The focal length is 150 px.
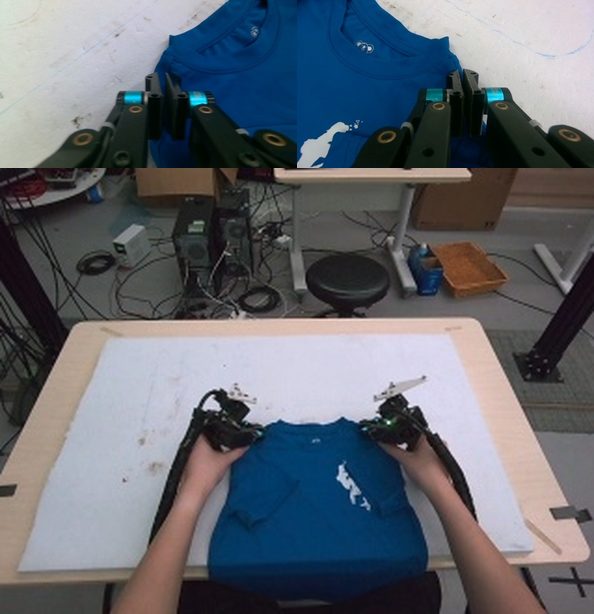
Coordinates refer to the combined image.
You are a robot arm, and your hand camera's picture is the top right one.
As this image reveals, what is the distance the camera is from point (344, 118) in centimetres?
10.9

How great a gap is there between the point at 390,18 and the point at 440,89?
0.319 ft

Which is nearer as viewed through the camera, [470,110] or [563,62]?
[470,110]

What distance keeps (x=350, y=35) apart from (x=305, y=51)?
42 millimetres

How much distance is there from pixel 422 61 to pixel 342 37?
3.21 inches

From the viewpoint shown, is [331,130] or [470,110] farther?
[331,130]

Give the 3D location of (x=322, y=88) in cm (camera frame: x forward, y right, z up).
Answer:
(11.9, -9.7, -0.4)

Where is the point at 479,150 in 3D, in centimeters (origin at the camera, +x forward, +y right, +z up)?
(8.4, 1.9, -3.7)

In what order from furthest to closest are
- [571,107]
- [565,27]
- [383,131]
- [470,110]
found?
[565,27], [571,107], [470,110], [383,131]

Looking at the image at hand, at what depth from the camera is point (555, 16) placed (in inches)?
5.38

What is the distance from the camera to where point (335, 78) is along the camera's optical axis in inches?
4.80

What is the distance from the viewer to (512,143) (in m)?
0.052

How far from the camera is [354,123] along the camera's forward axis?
10.7cm

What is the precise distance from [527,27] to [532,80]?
0.171ft

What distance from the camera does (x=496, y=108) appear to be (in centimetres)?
7.1

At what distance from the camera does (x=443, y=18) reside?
5.67 inches

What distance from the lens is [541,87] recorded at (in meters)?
0.112
